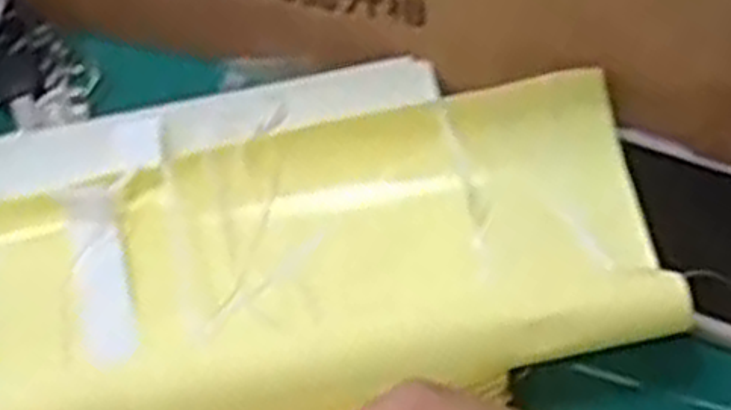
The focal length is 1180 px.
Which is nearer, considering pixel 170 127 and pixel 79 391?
pixel 79 391

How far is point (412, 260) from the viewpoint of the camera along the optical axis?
0.471 meters

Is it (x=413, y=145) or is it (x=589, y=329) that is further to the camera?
(x=413, y=145)

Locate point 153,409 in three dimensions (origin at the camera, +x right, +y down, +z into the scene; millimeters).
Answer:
(-80, 77, 450)

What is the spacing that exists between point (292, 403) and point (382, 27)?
0.607 ft

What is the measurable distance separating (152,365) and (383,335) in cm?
9.0

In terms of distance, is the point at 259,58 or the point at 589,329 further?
the point at 259,58

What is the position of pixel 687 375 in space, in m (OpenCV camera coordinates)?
(0.125, 0.066, 0.448)

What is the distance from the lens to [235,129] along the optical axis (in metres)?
0.516

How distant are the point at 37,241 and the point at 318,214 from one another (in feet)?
0.408

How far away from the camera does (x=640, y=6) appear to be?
481 millimetres

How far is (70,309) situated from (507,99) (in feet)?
0.665

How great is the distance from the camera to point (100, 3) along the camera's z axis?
60.0cm

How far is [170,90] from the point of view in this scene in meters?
0.580

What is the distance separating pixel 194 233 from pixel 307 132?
0.065m

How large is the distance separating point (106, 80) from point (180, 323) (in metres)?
0.171

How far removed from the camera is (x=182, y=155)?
51.2 cm

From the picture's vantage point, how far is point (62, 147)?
1.787 feet

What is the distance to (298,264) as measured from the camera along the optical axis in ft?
1.574

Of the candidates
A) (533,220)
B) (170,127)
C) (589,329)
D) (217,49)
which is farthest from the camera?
(217,49)

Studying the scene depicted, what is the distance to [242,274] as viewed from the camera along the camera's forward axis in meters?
0.481

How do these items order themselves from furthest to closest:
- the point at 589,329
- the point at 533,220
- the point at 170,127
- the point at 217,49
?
the point at 217,49
the point at 170,127
the point at 533,220
the point at 589,329

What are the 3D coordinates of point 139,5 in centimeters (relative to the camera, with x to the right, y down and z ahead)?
(-11.0, -9.8, 59.1)
